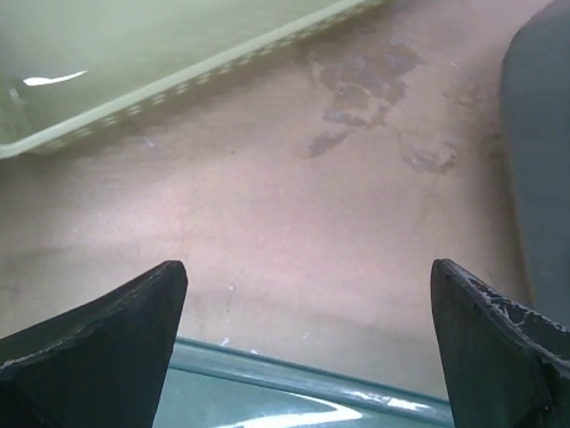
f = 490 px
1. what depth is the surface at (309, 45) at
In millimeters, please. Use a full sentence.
The surface at (309, 45) sits 339 mm from the camera.
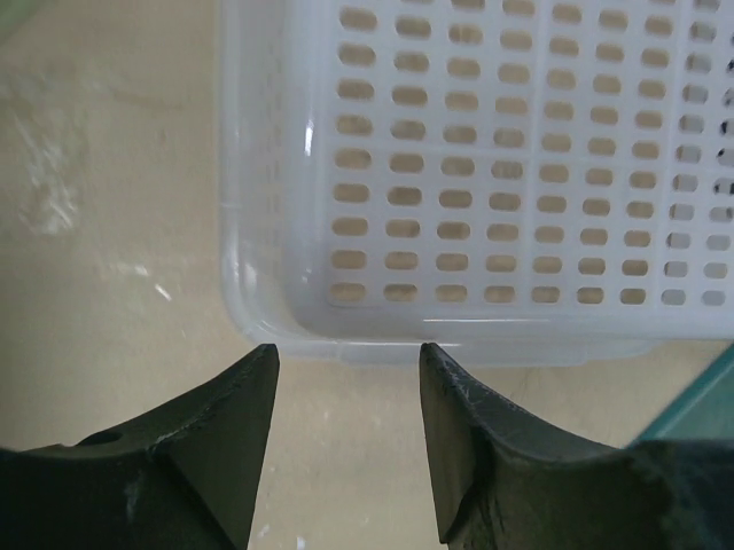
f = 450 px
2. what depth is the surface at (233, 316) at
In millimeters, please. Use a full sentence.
The surface at (233, 316) sits 226 mm from the camera.
